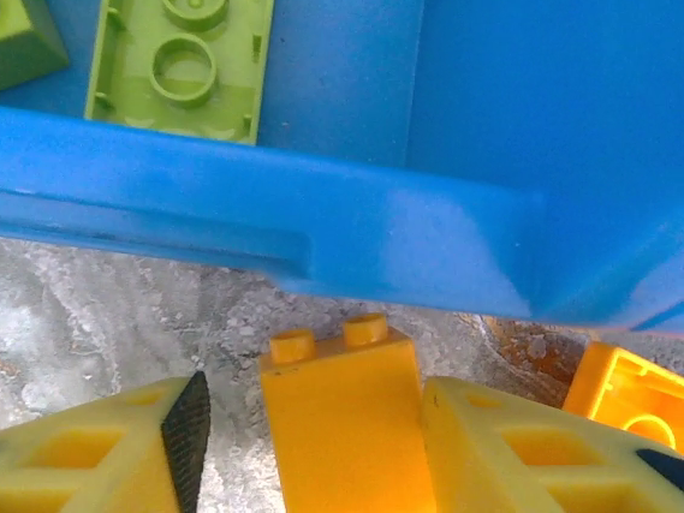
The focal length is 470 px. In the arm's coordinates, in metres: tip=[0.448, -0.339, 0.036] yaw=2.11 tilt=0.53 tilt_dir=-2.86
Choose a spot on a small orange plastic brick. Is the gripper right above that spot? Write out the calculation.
Small orange plastic brick: at (342, 417)
Spot straight below the gripper: (311, 402)
Offset right in the picture ≈ 0.005 m
Offset up in the picture ≈ -0.003 m
Picture right, in the arm's axes = (cos(yaw), sin(yaw)) = (cos(2.11), sin(2.11)) = (-0.513, 0.858)
Picture up, in the arm's axes = (-sin(yaw), cos(yaw)) = (-0.858, -0.513)
Move = offset right × picture right + offset up × picture up = 0.005 × (-0.513, 0.858) + (-0.003) × (-0.858, -0.513) = (0.000, 0.006) m
Goal = tip + move = (0.448, -0.339) + (0.000, 0.006) = (0.448, -0.333) m
Length of the move = √(0.000² + 0.006²) = 0.006 m
Lined up (within 0.02 m)? 0.006 < 0.02, so yes
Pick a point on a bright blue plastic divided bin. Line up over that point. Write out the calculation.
Bright blue plastic divided bin: at (215, 194)
Spot straight below the gripper: (311, 402)
Offset right in the picture ≈ -0.016 m
Offset up in the picture ≈ 0.035 m
Picture right, in the arm's axes = (cos(yaw), sin(yaw)) = (cos(2.11), sin(2.11)) = (-0.513, 0.858)
Picture up, in the arm's axes = (-sin(yaw), cos(yaw)) = (-0.858, -0.513)
Move = offset right × picture right + offset up × picture up = -0.016 × (-0.513, 0.858) + 0.035 × (-0.858, -0.513) = (-0.022, -0.032) m
Goal = tip + move = (0.448, -0.339) + (-0.022, -0.032) = (0.426, -0.371) m
Length of the move = √((-0.022)² + (-0.032)²) = 0.039 m
Lined up already (within 0.02 m)? 0.039 ≥ 0.02, so no
